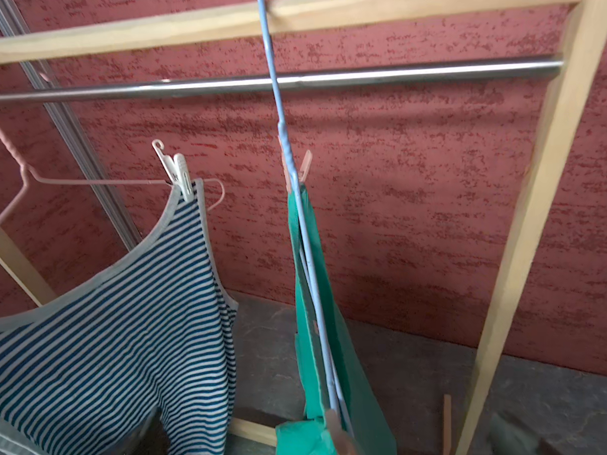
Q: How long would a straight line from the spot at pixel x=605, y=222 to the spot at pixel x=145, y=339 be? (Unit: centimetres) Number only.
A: 62.4
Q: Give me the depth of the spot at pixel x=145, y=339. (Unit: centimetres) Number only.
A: 43.2
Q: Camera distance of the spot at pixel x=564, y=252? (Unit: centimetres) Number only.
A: 47.2
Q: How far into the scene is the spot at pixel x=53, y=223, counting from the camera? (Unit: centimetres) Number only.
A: 79.5
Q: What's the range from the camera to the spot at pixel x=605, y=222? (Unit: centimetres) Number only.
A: 42.8
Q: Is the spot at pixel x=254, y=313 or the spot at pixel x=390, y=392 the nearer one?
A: spot at pixel x=390, y=392
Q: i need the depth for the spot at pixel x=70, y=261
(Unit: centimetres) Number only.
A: 83.4
